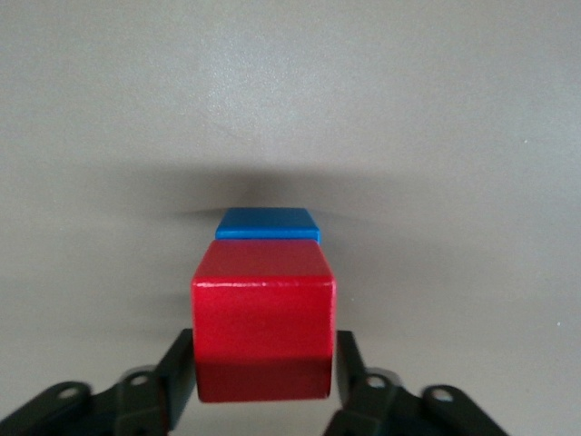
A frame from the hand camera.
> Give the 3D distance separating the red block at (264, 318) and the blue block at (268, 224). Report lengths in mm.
59 mm.
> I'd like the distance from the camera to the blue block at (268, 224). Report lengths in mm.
172 mm.
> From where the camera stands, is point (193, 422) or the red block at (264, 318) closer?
The red block at (264, 318).
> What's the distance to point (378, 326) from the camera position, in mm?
233 mm.
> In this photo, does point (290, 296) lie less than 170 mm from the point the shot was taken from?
Yes.
